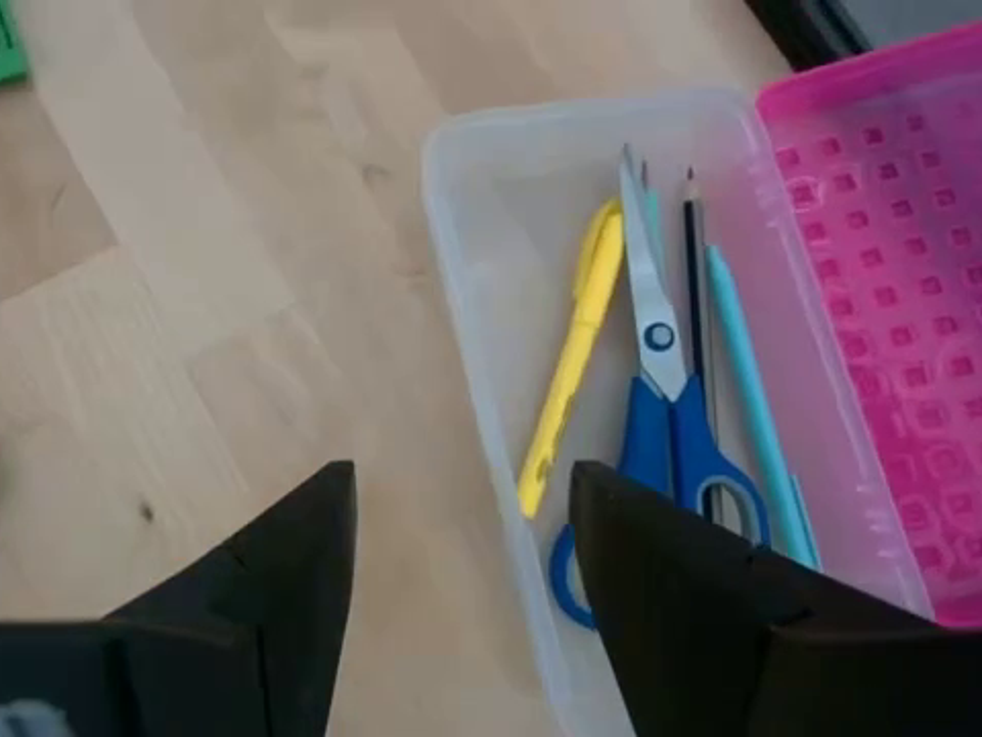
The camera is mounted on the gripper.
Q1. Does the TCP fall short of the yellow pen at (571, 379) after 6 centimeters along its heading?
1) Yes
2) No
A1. 1) Yes

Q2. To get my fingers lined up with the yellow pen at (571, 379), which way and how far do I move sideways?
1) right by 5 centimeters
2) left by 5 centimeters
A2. 1) right by 5 centimeters

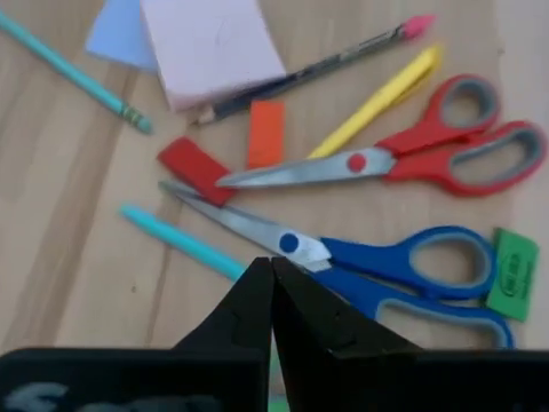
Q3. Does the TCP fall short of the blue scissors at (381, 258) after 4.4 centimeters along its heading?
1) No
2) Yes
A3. 2) Yes

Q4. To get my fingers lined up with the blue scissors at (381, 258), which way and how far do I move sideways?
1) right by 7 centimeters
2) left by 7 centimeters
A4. 1) right by 7 centimeters

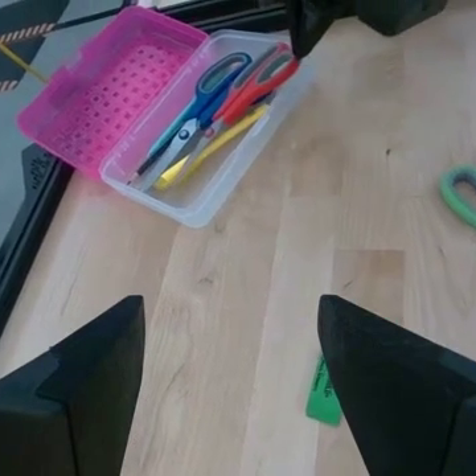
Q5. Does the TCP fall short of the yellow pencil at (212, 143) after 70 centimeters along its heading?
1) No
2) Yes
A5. 1) No

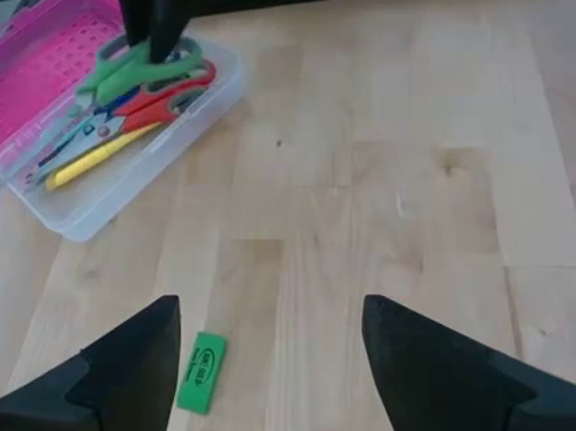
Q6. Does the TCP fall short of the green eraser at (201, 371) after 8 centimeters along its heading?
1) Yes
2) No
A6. 1) Yes

